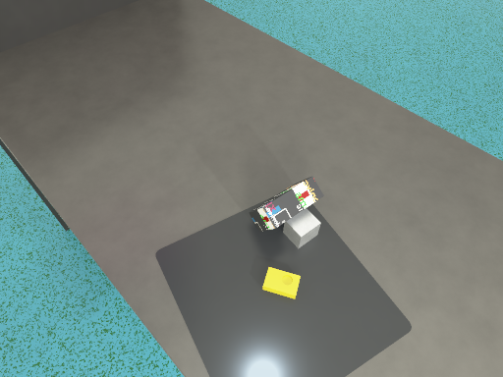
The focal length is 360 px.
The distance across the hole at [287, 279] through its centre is 20 millimetres.
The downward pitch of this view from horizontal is 52°.
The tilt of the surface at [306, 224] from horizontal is 0°.
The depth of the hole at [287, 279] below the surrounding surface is 6 millimetres.
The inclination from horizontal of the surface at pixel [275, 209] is 32°.
